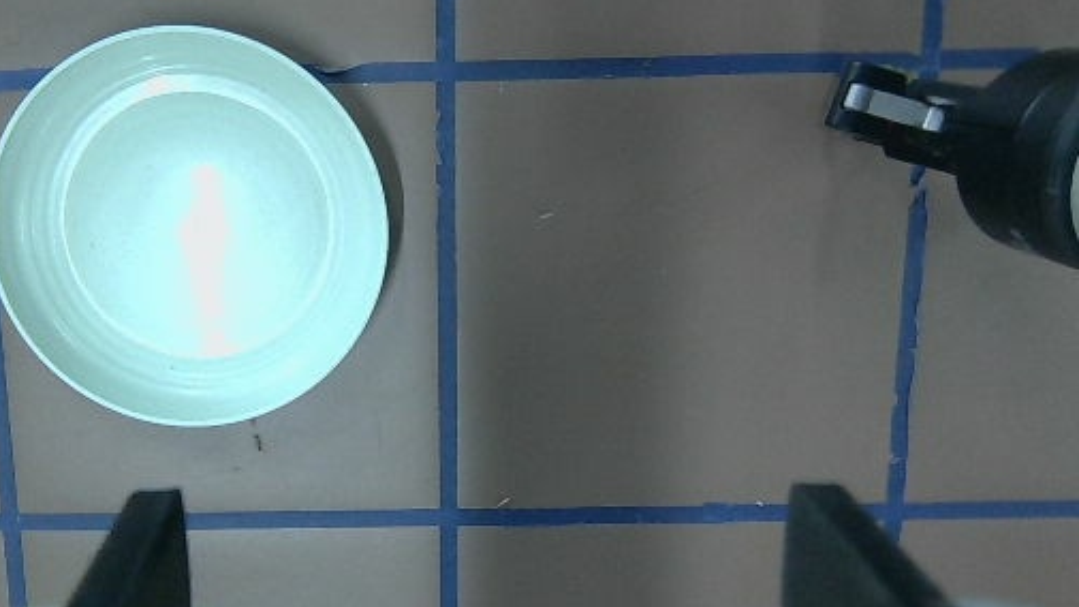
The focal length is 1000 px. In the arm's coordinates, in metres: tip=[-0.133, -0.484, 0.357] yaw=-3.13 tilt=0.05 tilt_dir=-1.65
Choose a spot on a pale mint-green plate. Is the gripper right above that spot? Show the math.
Pale mint-green plate: at (189, 225)
Spot straight below the gripper: (448, 229)
Error right in the image ~ -0.131 m
Error up in the image ~ 0.005 m
Image right, in the arm's axes = (cos(yaw), sin(yaw)) = (cos(-3.13), sin(-3.13)) = (-1.000, -0.012)
Image up, in the arm's axes = (-sin(yaw), cos(yaw)) = (0.012, -1.000)
Move = error right * image right + error up * image up = -0.131 * (-1.000, -0.012) + 0.005 * (0.012, -1.000) = (0.131, -0.003) m
Goal = tip + move = (-0.133, -0.484) + (0.131, -0.003) = (-0.002, -0.487) m
Length of the move = sqrt(0.131**2 + (-0.003)**2) = 0.131 m
Lined up (within 0.02 m)? 0.131 >= 0.02, so no
